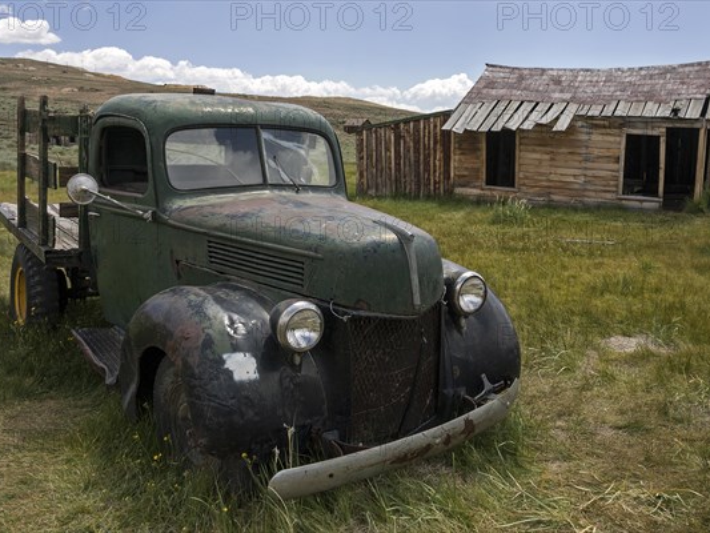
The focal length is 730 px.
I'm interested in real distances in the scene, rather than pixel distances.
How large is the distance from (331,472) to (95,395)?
7.94 ft

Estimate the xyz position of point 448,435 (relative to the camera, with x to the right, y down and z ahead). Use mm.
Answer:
(455, 823, 3537)

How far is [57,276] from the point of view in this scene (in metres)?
6.23

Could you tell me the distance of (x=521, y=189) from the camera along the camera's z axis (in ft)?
55.4

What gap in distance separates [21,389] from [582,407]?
3823 millimetres

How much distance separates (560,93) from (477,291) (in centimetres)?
1415

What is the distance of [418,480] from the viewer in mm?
3730

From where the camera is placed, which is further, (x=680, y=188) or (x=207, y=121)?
(x=680, y=188)

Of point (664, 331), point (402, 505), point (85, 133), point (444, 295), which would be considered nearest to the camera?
point (402, 505)

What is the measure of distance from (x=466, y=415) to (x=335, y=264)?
3.32 ft

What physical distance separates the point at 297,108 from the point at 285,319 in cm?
215

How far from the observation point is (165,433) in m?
3.69

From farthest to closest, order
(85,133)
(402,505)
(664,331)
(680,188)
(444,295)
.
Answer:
(680,188)
(664,331)
(85,133)
(444,295)
(402,505)

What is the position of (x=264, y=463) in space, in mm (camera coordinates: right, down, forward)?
(-416, 903, 3336)

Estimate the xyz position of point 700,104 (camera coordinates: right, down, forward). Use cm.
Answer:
(723, -339, 1514)

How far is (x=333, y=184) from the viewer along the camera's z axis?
195 inches

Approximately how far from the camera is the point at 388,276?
11.5 ft

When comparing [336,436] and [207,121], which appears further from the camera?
[207,121]

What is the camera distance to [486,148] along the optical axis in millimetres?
18488

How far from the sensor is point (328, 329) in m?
3.61

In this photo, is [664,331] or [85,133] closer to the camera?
[85,133]

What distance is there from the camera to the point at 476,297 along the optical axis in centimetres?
415

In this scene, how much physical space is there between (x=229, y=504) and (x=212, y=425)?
390mm
